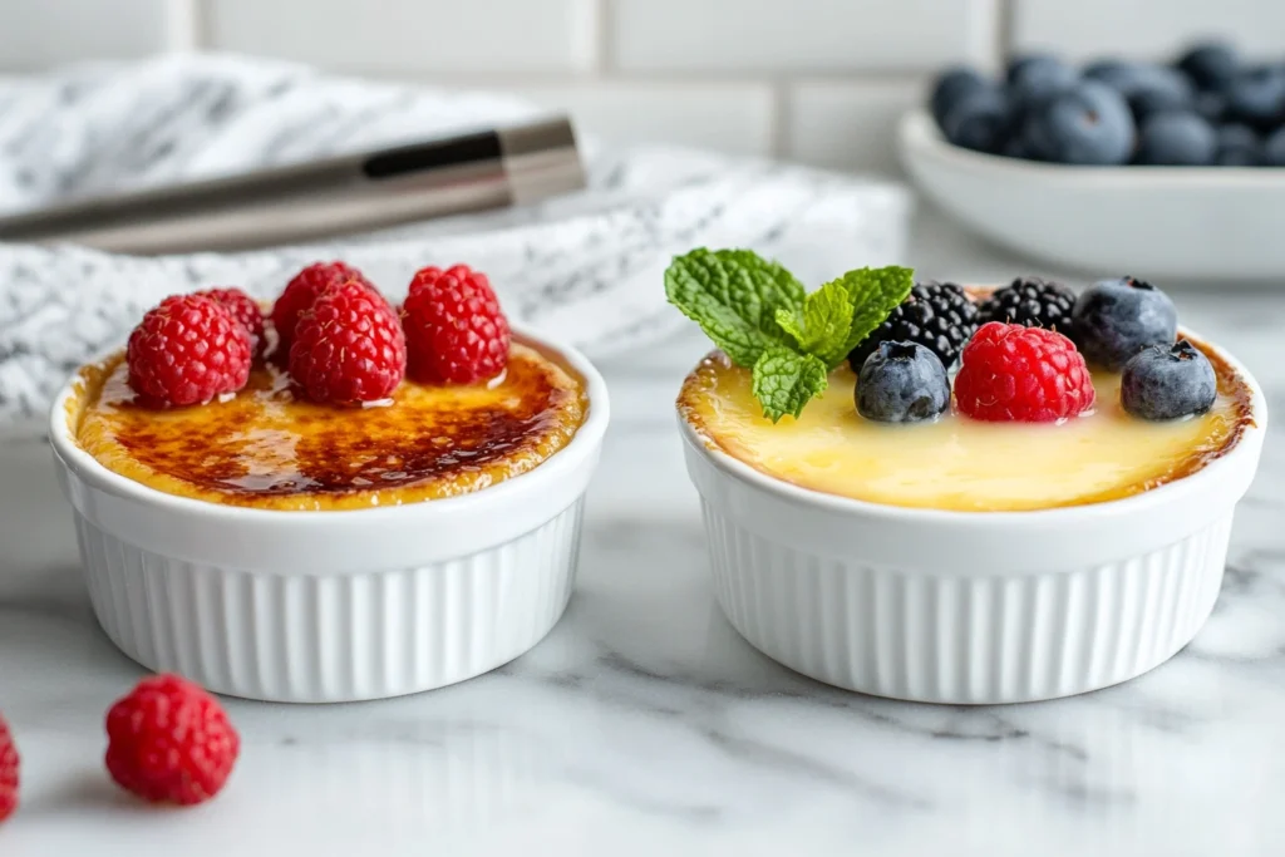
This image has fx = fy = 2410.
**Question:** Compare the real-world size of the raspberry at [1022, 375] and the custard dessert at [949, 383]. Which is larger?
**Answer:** The custard dessert.

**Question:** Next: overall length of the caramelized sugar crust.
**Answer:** Approx. 3.0 inches.

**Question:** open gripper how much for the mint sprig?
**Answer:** Approx. 1.3 inches.

